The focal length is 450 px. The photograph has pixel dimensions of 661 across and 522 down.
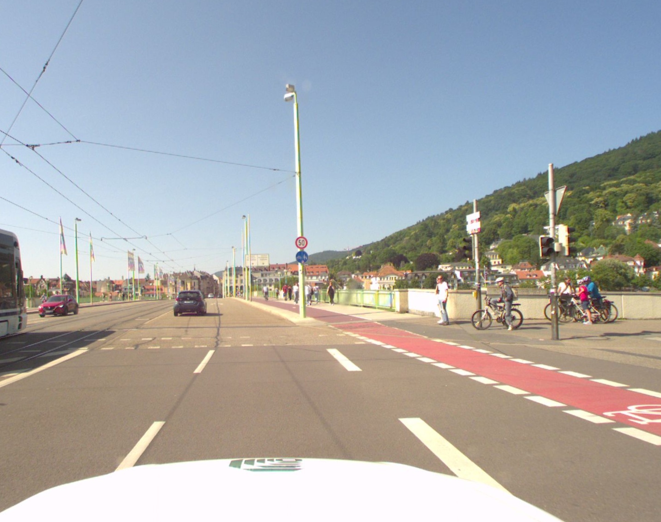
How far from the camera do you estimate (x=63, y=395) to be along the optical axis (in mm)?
5912

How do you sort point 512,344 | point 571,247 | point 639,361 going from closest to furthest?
point 639,361 < point 512,344 < point 571,247

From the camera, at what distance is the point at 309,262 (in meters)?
21.0

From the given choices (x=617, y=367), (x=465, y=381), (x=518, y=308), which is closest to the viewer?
(x=465, y=381)

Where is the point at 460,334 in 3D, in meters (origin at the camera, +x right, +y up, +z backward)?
(3.77, -2.22, -14.26)

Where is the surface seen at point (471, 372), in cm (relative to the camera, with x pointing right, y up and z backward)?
(239, -196, -828)

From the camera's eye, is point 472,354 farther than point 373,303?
No

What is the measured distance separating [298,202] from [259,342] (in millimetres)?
10529

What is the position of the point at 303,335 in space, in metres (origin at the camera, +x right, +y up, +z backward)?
(-0.92, -2.29, -13.76)

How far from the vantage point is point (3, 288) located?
13.0 m

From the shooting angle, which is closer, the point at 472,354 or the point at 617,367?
the point at 617,367

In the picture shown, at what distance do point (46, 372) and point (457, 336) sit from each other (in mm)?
11040

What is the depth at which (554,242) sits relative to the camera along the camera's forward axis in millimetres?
13577

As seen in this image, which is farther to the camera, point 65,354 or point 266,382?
point 65,354

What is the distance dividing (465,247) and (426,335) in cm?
398

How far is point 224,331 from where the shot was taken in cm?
1482

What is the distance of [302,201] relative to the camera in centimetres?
2132

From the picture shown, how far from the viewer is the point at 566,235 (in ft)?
44.2

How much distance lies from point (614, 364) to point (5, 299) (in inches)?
629

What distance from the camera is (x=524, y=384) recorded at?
7412 mm

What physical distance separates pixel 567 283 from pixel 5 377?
1890cm

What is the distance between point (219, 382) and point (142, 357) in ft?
11.2

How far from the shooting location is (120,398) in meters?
5.85
